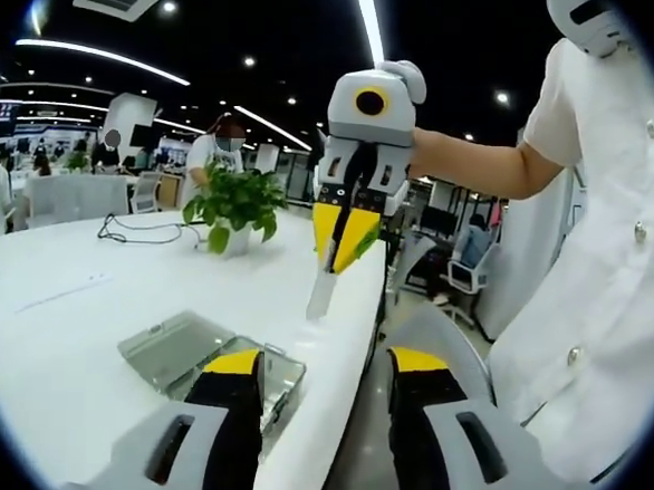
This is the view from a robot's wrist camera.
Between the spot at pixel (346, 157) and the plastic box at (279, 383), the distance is 30.2 cm.
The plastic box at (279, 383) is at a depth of 29.0 cm.
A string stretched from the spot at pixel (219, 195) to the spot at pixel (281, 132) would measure 554.0 cm.
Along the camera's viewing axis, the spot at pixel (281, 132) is 543.5 cm out.
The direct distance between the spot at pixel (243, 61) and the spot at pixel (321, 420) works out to 437.2 cm.
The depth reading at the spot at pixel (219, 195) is 67.4 cm.
